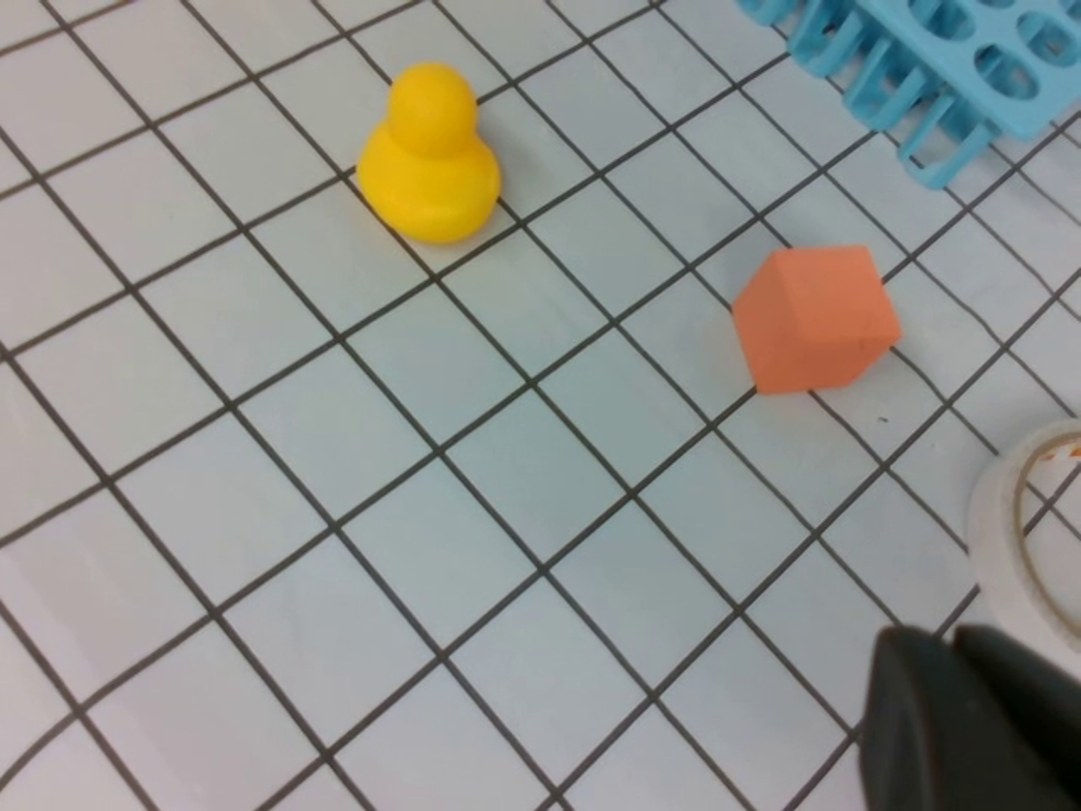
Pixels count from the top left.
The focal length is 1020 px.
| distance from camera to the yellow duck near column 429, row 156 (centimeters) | 33.6 |
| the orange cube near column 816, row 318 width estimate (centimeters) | 5.1 |
